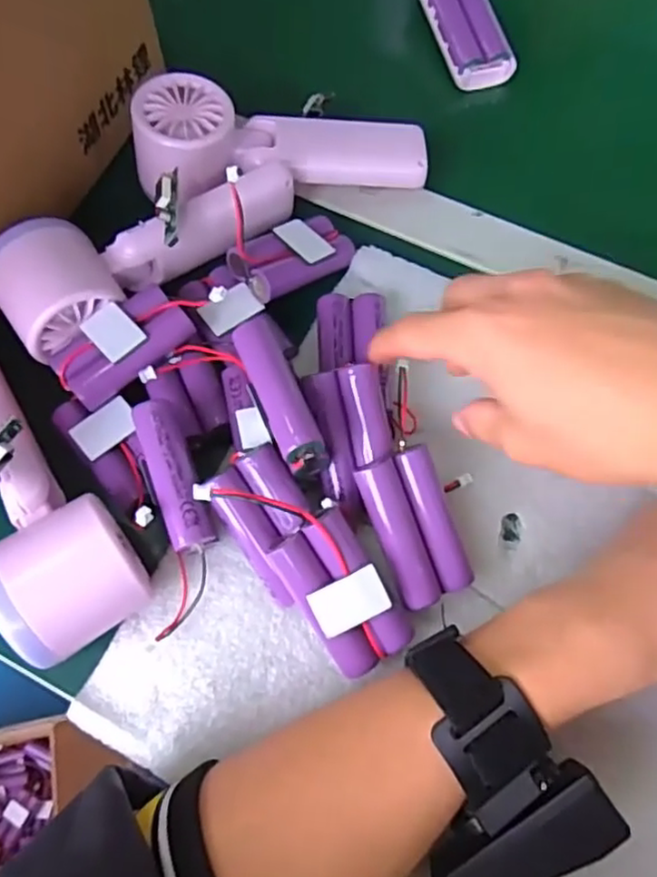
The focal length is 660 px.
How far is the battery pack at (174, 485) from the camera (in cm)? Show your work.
Edges: (148, 401), (197, 548)
Physical size ≈ 6.7 cm
Size in the image = √((197 − 148)² + (548 − 401)²) = 155 px
Distance from the camera = focal length × physical size / size in the image = 660 × 6.7 / 155 = 28.5 cm
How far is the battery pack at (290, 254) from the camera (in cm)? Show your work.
Edges: (233, 277), (338, 231)
Physical size ≈ 6.2 cm
Size in the image = √((338 − 233)² + (277 − 231)²) = 115 px
Distance from the camera = focal length × physical size / size in the image = 660 × 6.2 / 115 = 35.6 cm
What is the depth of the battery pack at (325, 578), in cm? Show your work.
Edges: (298, 530), (381, 660)
Physical size ≈ 6.5 cm
Size in the image = √((381 − 298)² + (660 − 530)²) = 154 px
Distance from the camera = focal length × physical size / size in the image = 660 × 6.5 / 154 = 27.9 cm
